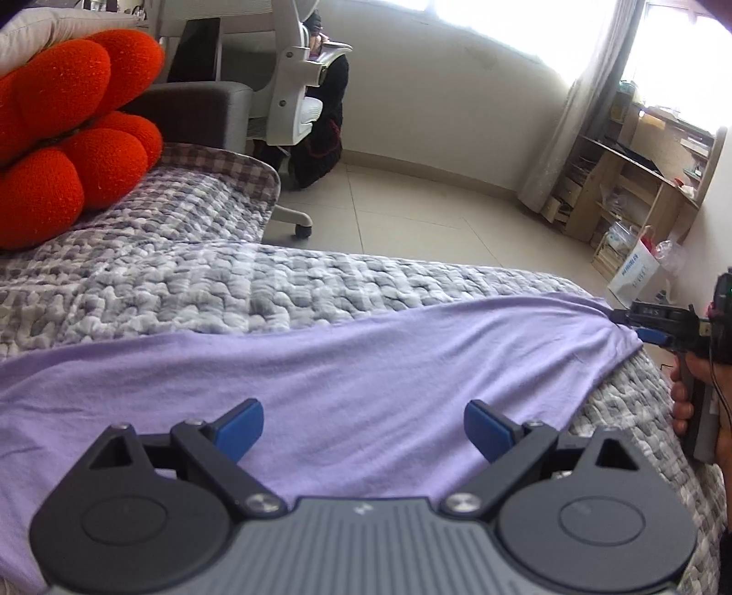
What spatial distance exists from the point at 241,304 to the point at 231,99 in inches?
17.51

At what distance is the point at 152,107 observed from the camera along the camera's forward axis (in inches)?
16.52

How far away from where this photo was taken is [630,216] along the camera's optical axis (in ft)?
5.30

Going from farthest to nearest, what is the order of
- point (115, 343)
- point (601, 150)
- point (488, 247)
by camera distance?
1. point (601, 150)
2. point (488, 247)
3. point (115, 343)

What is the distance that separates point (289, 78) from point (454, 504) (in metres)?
0.77

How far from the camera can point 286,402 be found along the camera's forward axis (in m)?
0.17

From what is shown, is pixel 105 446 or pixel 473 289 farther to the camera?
pixel 473 289

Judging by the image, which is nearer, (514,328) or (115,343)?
(115,343)

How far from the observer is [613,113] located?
63.78 inches

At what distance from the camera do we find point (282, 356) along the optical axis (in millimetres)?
193

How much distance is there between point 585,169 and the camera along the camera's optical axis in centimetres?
174.6

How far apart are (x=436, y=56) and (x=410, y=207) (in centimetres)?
103.3

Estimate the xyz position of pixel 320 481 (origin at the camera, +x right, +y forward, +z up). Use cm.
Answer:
(-1.9, 14.6, -7.3)

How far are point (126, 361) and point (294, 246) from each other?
961mm

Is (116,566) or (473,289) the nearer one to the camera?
(116,566)

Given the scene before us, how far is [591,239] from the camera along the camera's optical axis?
1.99m

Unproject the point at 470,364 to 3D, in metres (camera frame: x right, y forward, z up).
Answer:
(0.074, 0.227, -0.029)

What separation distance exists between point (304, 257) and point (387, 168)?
6.238ft

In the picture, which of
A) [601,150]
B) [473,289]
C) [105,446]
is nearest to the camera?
[105,446]

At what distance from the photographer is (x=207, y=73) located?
0.55m

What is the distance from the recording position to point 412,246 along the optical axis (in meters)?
1.28

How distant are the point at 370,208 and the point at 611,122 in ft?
6.64

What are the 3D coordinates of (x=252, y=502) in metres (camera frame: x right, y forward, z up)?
(-0.022, 0.060, -0.037)
